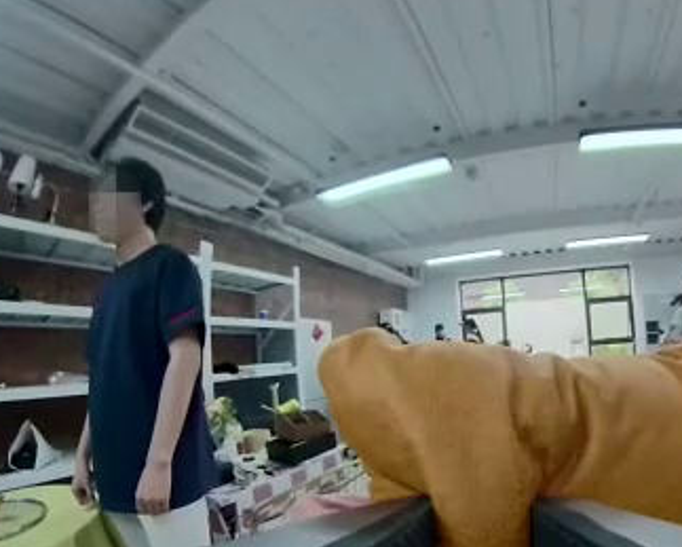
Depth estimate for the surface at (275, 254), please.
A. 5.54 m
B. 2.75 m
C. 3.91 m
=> C.
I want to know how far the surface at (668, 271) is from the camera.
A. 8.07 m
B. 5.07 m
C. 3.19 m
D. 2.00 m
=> C.
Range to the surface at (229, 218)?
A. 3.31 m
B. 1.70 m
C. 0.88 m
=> A.
